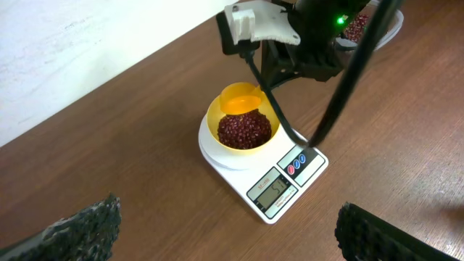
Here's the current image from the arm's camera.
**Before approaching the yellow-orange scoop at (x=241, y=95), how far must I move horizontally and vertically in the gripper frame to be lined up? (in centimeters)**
You'd move 1.3 cm to the right and 3.8 cm down.

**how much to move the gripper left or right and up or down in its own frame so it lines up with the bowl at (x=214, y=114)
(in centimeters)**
In the gripper frame, pointing the fingers straight at the bowl at (x=214, y=114) calls for a shift of 3.1 cm to the left and 8.1 cm down.

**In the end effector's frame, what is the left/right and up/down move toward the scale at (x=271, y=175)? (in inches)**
To line the gripper up with the scale at (x=271, y=175) in its own frame, it should move 2.5 in to the right and 6.5 in down.

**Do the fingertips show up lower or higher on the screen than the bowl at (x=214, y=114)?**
In the camera image, the fingertips appear lower than the bowl at (x=214, y=114).

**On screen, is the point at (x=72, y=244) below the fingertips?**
Yes.

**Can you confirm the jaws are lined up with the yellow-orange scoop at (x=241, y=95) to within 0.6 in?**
no

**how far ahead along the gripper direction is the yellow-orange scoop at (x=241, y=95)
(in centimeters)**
Still 28.0 cm.

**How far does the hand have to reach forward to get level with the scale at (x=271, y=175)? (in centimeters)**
The scale at (x=271, y=175): 24.9 cm.

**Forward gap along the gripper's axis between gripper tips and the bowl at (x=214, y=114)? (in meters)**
Still 0.305 m.

